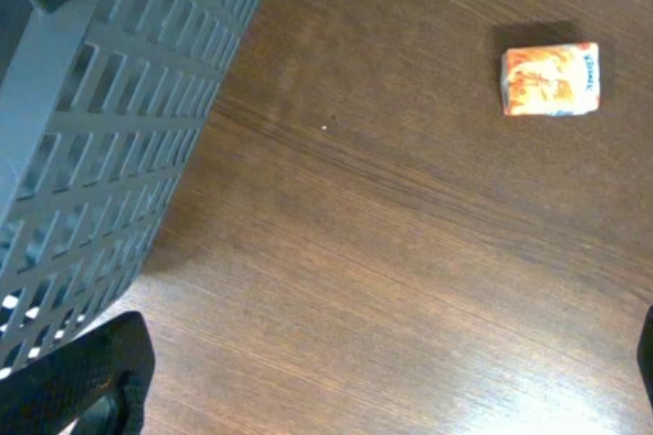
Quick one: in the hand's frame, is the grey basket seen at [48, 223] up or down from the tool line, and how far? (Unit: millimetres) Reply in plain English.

For the arm to point straight at the grey basket seen at [48, 223], its up/down shift in the tool frame is 47 mm down.

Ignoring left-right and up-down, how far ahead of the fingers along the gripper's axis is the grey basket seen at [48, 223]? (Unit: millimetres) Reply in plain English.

The grey basket seen at [48, 223]: 110 mm.

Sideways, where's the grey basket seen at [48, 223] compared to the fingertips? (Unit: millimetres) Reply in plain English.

153 mm to the left to line up with the grey basket seen at [48, 223].

